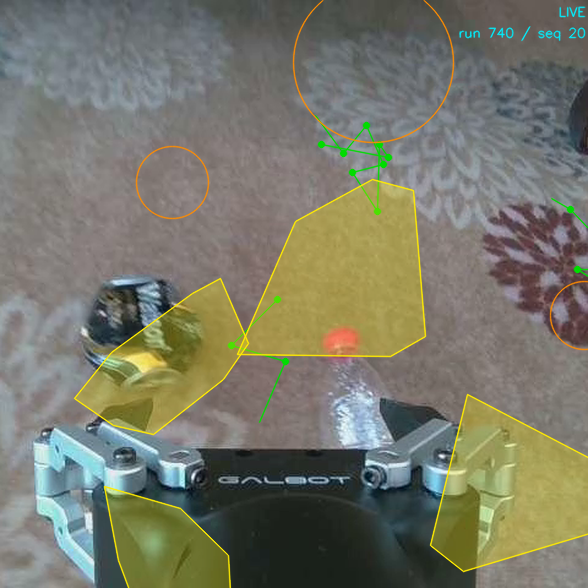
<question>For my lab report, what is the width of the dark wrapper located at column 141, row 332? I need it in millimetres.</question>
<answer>98</answer>
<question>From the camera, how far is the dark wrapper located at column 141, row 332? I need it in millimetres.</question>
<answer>407</answer>
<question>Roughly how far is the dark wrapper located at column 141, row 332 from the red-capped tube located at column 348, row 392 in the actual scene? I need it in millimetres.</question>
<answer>190</answer>
